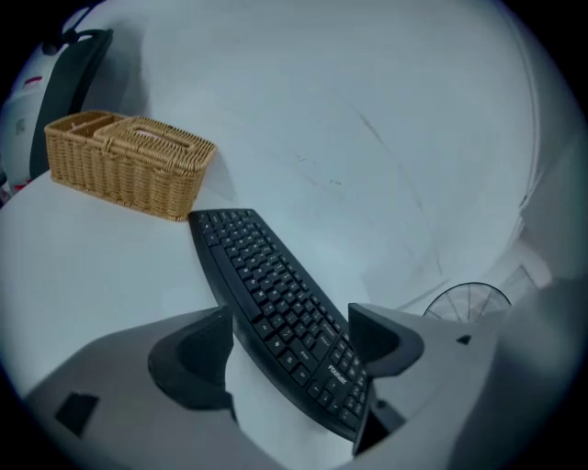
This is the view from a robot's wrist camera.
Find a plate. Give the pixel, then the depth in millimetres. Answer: no plate visible
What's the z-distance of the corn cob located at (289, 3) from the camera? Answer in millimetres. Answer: not found
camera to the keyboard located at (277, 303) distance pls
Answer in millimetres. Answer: 180
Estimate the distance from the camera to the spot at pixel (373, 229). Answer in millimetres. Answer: 377
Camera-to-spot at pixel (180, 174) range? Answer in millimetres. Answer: 134
